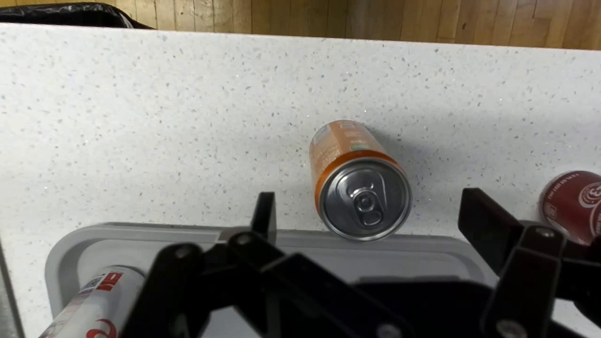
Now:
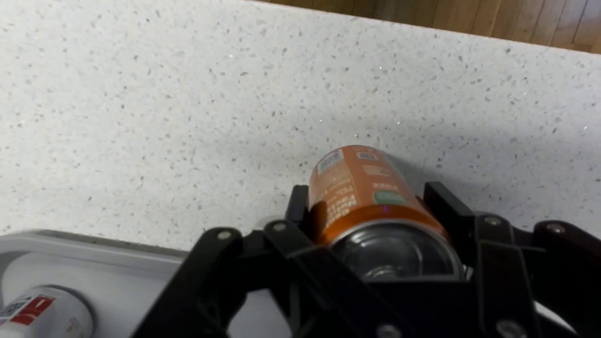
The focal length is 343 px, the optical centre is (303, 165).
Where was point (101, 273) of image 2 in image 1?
[153, 251]
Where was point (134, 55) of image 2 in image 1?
[166, 82]
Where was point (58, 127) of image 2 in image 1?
[113, 142]
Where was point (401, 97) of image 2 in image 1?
[364, 92]
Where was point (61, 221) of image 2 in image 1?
[119, 214]
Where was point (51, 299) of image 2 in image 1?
[120, 273]
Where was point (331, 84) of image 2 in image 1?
[312, 88]
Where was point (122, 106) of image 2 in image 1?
[160, 121]
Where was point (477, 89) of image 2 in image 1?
[419, 81]
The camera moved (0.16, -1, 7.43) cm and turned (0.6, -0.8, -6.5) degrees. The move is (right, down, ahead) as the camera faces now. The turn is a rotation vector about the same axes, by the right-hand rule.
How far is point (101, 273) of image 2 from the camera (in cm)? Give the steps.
Match in image 1: (153, 251)
Lens distortion: small
Corrected for the turn = (153, 251) rotated by (-0.6, 0.8, 6.5) degrees = (149, 237)
Parallax in x = 149 - 101 = 48 px
Pixels from centre = 149 - 303 = -154 px
Depth = (focal length · move right - pixels from centre · move ahead) / parallax = (343 · 0.16 - (-154) · 7.43) / 48 = (54.88 - (-1144.22)) / 48 = 1199.1 / 48 = 25.0 cm
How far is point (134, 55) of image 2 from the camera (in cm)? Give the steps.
Match in image 1: (166, 82)
Lens distortion: small
Corrected for the turn = (166, 82) rotated by (-0.6, 0.8, 6.5) degrees = (182, 72)
Parallax in x = 182 - 134 = 48 px
Pixels from centre = 182 - 303 = -121 px
Depth = (focal length · move right - pixels from centre · move ahead) / parallax = (343 · 0.16 - (-121) · 7.43) / 48 = (54.88 - (-899.03)) / 48 = 953.91 / 48 = 19.9 cm
